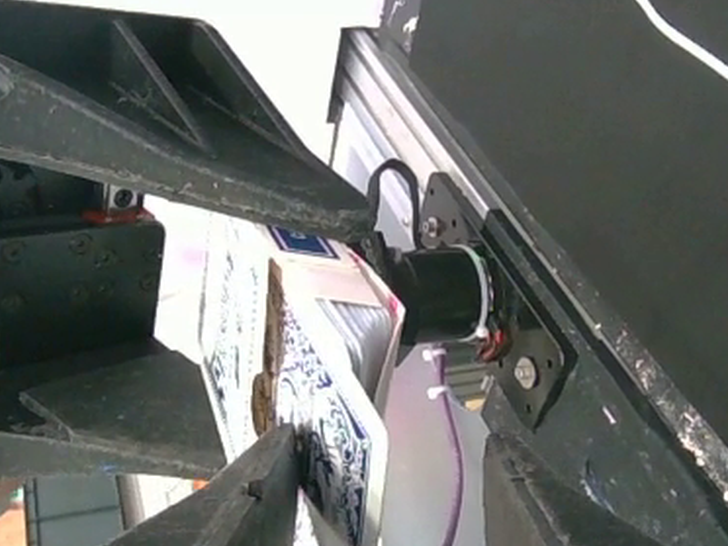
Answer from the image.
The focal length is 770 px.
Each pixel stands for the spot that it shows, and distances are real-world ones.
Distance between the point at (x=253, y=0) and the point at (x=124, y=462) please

21.7 inches.

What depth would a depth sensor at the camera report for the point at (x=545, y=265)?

17.9 inches.

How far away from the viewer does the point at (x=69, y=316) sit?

8.5 inches.

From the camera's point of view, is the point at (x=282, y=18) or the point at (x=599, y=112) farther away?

The point at (x=282, y=18).

